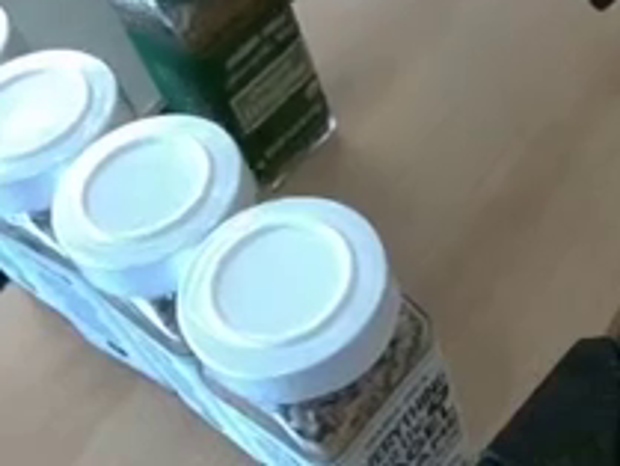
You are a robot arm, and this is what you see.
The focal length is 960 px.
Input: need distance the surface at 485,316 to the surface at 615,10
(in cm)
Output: 15.1 centimetres
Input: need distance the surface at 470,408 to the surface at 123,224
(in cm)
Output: 12.5 centimetres
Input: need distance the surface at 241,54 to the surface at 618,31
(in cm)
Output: 15.2 centimetres
